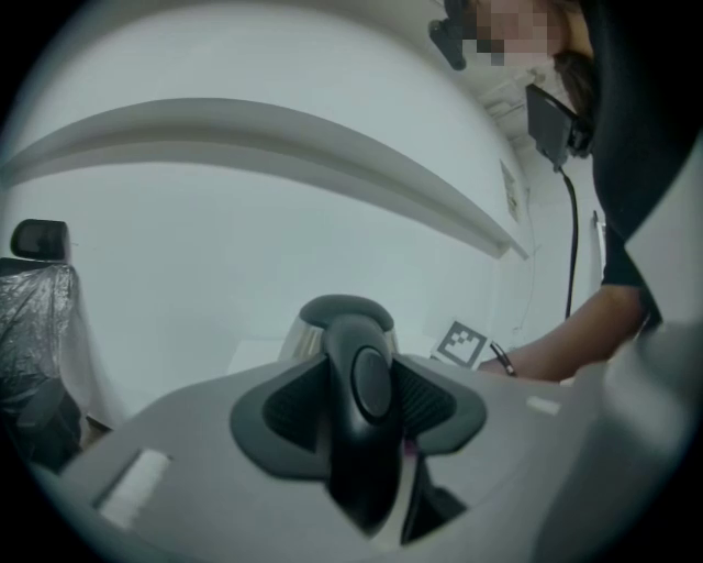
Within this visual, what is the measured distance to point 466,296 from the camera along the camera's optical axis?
874mm

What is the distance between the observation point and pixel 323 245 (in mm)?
533

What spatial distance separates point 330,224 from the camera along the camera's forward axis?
0.53 m

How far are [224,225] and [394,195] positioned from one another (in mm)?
620

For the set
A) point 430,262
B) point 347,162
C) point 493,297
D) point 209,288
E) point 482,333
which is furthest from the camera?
point 493,297

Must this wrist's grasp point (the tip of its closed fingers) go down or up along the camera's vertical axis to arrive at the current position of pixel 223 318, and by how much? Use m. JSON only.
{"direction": "down", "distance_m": 0.070}

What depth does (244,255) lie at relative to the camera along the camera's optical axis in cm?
44.2

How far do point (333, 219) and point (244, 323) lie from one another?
0.45 metres

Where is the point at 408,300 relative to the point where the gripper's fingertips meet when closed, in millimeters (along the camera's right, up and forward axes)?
(232, -42, 584)

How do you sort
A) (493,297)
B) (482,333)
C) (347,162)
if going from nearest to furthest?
(482,333), (347,162), (493,297)

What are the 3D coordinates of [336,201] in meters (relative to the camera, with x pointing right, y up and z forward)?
(-0.055, 0.264, 0.535)

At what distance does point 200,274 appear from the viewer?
392 mm

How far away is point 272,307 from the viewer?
0.49 metres

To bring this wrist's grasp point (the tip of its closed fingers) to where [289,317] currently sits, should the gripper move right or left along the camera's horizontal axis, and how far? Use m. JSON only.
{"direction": "left", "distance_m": 0.216}

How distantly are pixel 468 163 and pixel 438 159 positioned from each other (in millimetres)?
275

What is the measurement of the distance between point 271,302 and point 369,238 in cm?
40.3

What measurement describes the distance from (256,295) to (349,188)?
0.48 metres

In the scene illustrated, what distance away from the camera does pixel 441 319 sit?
79.7cm

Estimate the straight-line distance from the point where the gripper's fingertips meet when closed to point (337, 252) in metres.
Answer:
0.47

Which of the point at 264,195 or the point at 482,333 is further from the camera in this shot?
the point at 264,195

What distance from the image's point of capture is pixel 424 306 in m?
0.74

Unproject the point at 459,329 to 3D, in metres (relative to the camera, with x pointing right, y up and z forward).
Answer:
(0.149, -0.071, 0.203)

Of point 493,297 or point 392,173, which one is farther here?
point 493,297

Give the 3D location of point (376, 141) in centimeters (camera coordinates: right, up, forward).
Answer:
(7.0, 41.5, 41.3)

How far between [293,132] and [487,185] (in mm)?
976

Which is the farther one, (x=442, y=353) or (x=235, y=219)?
(x=235, y=219)

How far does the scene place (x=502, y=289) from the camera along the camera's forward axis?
1040mm
